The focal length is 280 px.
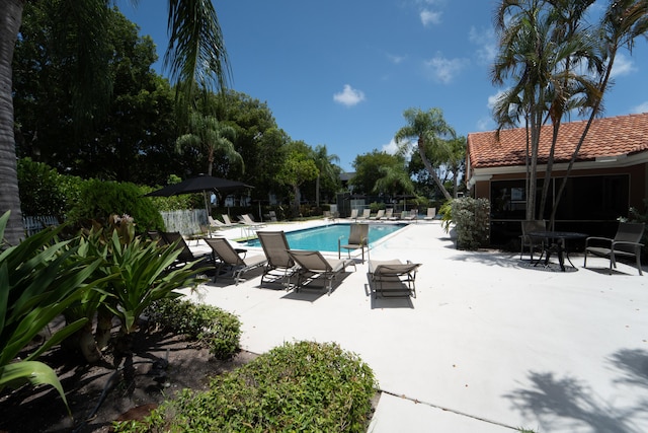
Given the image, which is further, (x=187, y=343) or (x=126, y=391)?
(x=187, y=343)

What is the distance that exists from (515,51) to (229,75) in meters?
7.72

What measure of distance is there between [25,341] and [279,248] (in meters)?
4.39

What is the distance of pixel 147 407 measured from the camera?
206 cm

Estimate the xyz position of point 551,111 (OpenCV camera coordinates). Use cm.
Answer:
(617, -286, 759)

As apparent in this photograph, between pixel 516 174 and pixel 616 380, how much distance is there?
923 cm

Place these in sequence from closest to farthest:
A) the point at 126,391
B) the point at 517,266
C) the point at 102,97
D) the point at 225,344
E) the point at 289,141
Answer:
the point at 126,391
the point at 225,344
the point at 102,97
the point at 517,266
the point at 289,141

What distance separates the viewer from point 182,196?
55.9 feet

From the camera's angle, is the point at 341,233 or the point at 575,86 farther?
the point at 341,233

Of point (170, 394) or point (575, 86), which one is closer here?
point (170, 394)

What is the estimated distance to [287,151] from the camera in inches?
1107

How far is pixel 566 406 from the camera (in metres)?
2.33

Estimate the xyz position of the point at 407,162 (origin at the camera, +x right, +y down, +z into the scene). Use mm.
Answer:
(13086, -8407, 43781)

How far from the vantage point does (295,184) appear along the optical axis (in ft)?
93.5

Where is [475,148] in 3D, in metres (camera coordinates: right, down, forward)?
(6.81, -3.05, 12.58)

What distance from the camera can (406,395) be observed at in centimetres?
246

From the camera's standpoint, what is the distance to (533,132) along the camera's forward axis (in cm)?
832

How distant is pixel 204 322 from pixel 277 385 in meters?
1.58

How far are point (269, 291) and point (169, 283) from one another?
9.75ft

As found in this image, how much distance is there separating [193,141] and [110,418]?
2289 centimetres

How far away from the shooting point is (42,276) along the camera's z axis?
74.0 inches

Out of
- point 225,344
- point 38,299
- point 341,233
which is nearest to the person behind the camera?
point 38,299

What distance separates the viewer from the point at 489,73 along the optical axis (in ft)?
27.7
